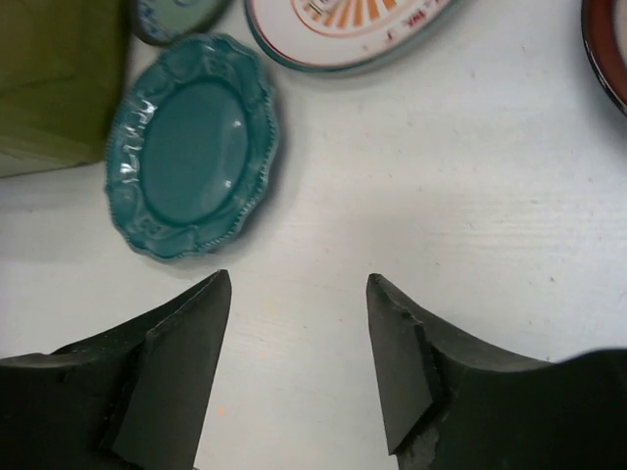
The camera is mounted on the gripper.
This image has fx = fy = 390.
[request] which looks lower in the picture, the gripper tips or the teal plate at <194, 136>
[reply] the gripper tips
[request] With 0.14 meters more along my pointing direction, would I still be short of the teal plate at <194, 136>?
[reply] yes
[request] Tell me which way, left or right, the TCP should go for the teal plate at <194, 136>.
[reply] left
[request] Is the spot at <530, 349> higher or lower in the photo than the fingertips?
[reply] lower
